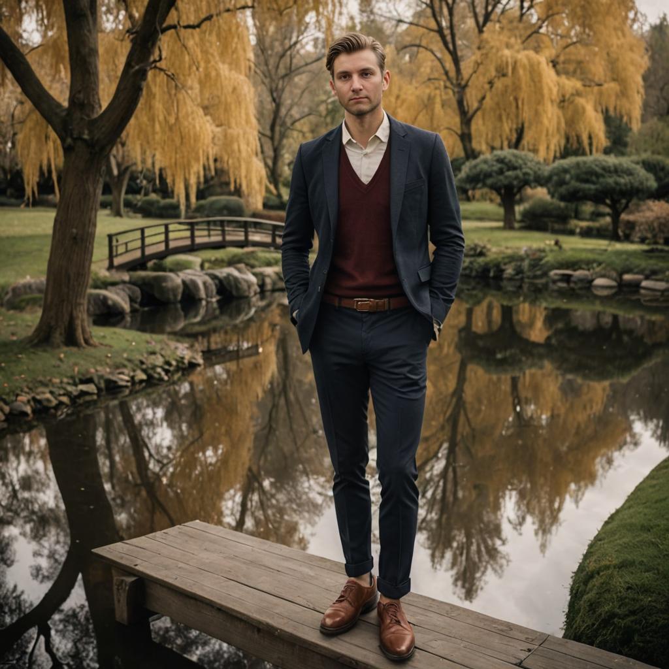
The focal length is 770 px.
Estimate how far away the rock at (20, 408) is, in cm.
736.3
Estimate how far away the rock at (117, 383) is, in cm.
847.7
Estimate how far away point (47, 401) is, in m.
7.621
